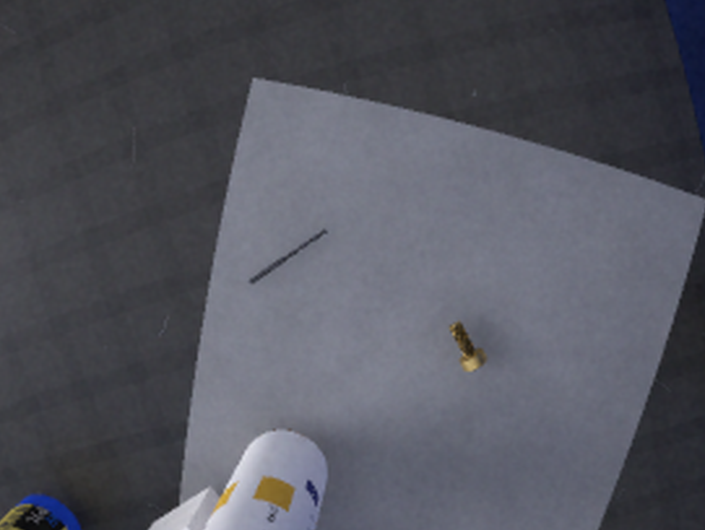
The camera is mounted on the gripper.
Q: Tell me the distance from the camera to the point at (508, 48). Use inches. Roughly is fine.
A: 14 in
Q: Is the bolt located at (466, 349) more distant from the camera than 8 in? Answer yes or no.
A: yes
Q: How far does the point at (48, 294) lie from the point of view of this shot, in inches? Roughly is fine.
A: 15 in
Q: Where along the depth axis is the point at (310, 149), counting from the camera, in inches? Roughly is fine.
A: 14 in
